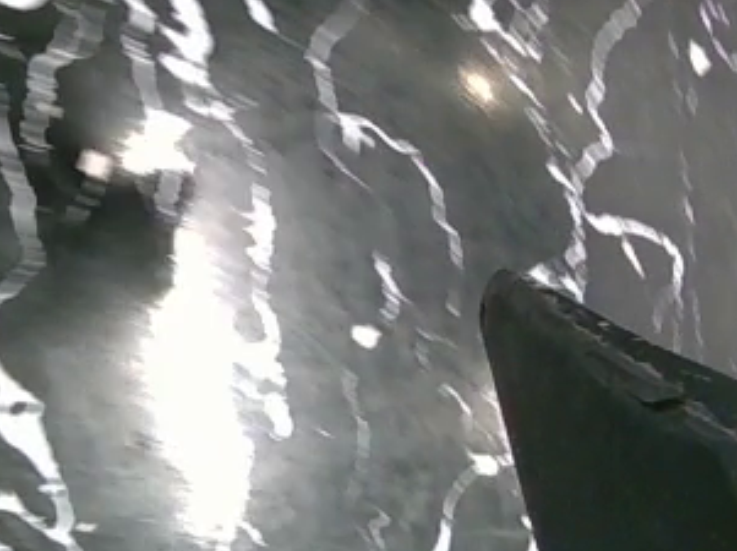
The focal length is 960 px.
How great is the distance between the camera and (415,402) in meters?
0.287

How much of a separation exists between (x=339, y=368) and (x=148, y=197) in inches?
2.90

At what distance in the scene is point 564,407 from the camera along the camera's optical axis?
12.7 centimetres

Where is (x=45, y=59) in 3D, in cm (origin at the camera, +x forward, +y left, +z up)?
(22.8, 8.1, 5.4)

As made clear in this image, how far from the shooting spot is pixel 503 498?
305mm

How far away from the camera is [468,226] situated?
0.285m

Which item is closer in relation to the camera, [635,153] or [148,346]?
[148,346]

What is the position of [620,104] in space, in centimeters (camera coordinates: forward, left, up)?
(29.9, -7.5, 5.3)

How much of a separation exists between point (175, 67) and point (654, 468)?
17.5cm

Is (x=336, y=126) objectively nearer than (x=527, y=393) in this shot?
No

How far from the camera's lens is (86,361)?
0.245m

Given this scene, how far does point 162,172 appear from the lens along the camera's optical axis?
245 mm

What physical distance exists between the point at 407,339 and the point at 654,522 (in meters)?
0.180

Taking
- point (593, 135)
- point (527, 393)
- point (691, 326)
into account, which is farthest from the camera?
point (691, 326)

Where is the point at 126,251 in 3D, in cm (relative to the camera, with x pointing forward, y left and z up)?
(24.5, 6.3, 0.6)

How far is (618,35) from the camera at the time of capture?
29.5 cm

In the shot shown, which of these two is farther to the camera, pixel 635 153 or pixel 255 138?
pixel 635 153

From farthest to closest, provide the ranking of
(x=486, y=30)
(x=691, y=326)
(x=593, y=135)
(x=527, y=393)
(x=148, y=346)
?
1. (x=691, y=326)
2. (x=593, y=135)
3. (x=486, y=30)
4. (x=148, y=346)
5. (x=527, y=393)

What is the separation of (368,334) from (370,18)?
8.9 cm

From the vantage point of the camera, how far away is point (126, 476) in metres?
0.255

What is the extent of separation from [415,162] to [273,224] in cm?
4.5

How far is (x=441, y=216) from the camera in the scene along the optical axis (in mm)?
281

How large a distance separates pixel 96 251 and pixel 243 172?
4.4 cm
